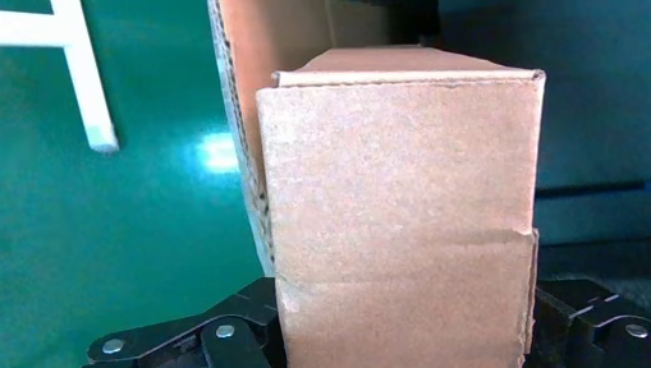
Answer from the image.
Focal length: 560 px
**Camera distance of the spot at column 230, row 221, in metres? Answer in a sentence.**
The z-distance from the camera to the spot at column 230, row 221 is 1.241 metres.

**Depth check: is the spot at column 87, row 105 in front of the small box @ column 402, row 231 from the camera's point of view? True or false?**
false

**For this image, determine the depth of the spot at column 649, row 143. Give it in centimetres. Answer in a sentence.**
The range from the camera to the spot at column 649, row 143 is 43.4 centimetres.

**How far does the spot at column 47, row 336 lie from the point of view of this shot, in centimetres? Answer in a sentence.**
The spot at column 47, row 336 is at a depth of 152.9 centimetres.

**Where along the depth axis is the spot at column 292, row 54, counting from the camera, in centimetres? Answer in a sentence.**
The spot at column 292, row 54 lies at roughly 33.0 centimetres from the camera.

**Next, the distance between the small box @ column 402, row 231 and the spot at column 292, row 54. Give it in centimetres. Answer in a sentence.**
The segment joining the small box @ column 402, row 231 and the spot at column 292, row 54 has a length of 23.2 centimetres.

